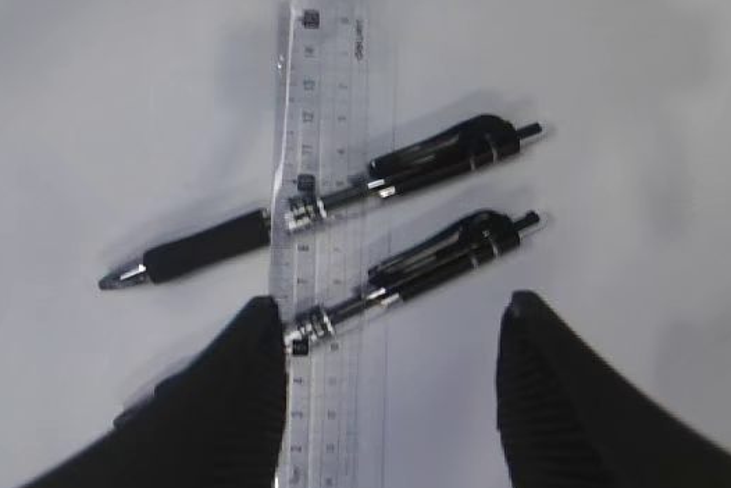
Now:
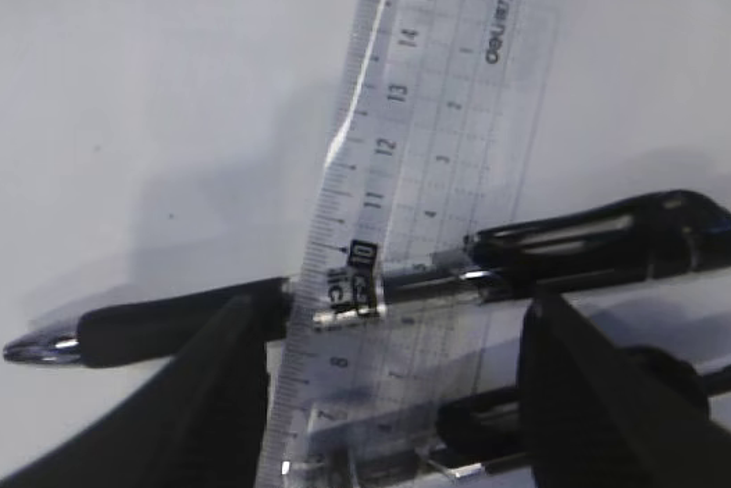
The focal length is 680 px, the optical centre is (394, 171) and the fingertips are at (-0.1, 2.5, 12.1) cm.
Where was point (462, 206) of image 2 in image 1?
[358, 144]
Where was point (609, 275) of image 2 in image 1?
[451, 170]
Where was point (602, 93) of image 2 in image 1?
[429, 66]
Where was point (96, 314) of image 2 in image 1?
[154, 251]
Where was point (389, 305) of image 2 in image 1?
[327, 211]
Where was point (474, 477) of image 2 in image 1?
[396, 304]
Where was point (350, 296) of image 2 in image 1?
[303, 209]
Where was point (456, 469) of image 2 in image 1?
[385, 299]
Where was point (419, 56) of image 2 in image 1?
[317, 62]
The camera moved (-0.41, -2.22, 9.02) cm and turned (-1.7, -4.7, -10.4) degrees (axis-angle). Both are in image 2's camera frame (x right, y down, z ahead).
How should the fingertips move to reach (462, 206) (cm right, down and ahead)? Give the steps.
Same point in image 1: (358, 144)
Lens distortion: small
Without the rotation = (358, 144) rotated by (1.7, 4.7, 10.4) degrees = (421, 123)
Shift in y = 123 - 206 = -83 px
Pixels from centre = 123 - 171 = -48 px
Depth = (focal length × move down - pixels from centre × move ahead) / shift = (680 × (-2.22) - (-48) × 9.02) / (-83) = (-1509.6 - (-432.96)) / (-83) = -1076.64 / (-83) = 13.0 cm
Right of the camera = (x - centre x) × depth / focal length = (462 - 394) × 13.0 / 680 = 1.3 cm
Down from the camera = (y - centre y) × depth / focal length = (206 - 171) × 13.0 / 680 = 0.7 cm
From the fingertips = (right, down, depth) - fingertips = (1.3, 0.7, 13.0) - (-0.1, 2.5, 12.1) = (1.4, -1.8, 0.9) cm
Between the fingers? no
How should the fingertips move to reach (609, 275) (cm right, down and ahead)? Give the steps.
Same point in image 1: (451, 170)
Lens distortion: small
Without the rotation = (451, 170) rotated by (1.7, 4.7, 10.4) degrees = (508, 165)
Shift in y = 165 - 275 = -110 px
Pixels from centre = 165 - 171 = -6 px
Depth = (focal length × move down - pixels from centre × move ahead) / shift = (680 × (-2.22) - (-6) × 9.02) / (-110) = (-1509.6 - (-54.12)) / (-110) = -1455.48 / (-110) = 13.2 cm
Right of the camera = (x - centre x) × depth / focal length = (609 - 394) × 13.2 / 680 = 4.2 cm
Down from the camera = (y - centre y) × depth / focal length = (275 - 171) × 13.2 / 680 = 2.0 cm
From the fingertips = (right, down, depth) - fingertips = (4.2, 2.0, 13.2) - (-0.1, 2.5, 12.1) = (4.3, -0.5, 1.1) cm
Between the fingers? maybe
